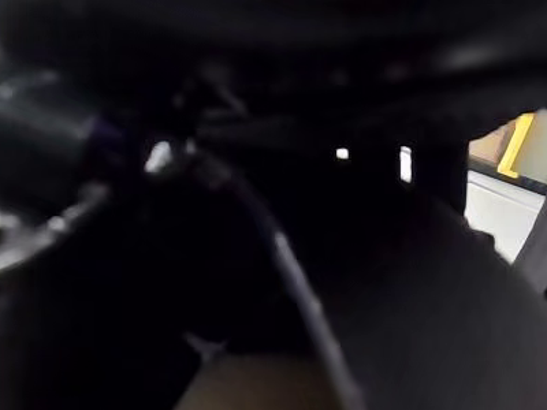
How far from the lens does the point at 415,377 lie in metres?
0.047

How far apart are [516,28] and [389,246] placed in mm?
33

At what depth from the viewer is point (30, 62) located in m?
0.060

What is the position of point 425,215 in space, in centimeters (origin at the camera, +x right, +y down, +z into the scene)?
(2.5, 0.2, 6.6)

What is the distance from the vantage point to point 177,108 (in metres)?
0.062

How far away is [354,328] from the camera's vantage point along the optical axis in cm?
5.1

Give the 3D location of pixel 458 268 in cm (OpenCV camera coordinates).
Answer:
(2.8, 1.0, 5.9)

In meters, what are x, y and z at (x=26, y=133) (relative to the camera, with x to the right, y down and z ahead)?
(-0.030, -0.009, 0.055)

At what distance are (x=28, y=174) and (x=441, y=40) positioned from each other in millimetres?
57

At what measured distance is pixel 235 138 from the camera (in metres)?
0.067

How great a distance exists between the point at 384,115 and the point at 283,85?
0.016m

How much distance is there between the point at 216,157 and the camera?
6.4 centimetres

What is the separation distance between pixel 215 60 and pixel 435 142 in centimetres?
3.8

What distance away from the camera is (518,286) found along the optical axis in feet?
0.201

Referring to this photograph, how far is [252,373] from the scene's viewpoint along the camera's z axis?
0.207 ft

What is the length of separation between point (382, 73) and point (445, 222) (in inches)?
1.02

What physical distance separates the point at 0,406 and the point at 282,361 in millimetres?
39

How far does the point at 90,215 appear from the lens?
5.7cm
